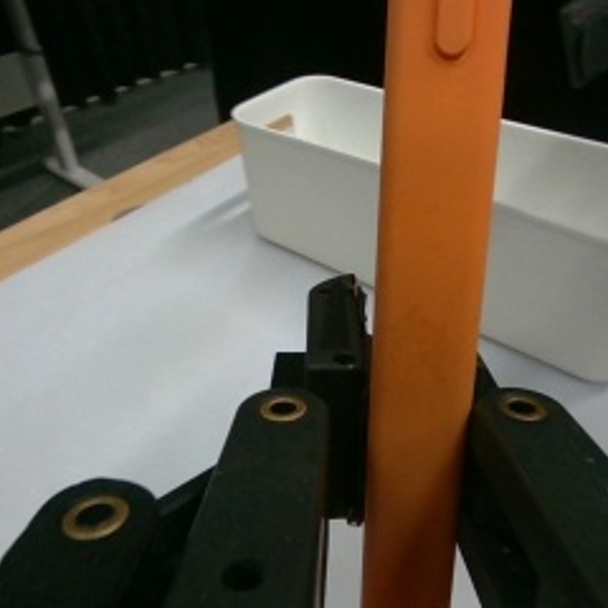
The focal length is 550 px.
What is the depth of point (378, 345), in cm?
7.2
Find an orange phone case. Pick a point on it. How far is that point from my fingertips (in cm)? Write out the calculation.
Where the fingertips would meet: at (366, 341), depth ≈ 11.4 cm
Orange phone case: at (447, 34), depth ≈ 6.2 cm
Ahead = object depth - fingertip depth = 6.2 - 11.4 = -5.2 cm
Right of the fingertips ≈ 0.5 cm
Down from the fingertips ≈ -3.8 cm
Total distance = sqrt(ahead^2 + right^2 + down^2) = sqrt((-5.2)^2 + 0.5^2 + (-3.8)^2) = 6.5 cm
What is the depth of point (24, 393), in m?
0.303
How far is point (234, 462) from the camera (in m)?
0.064
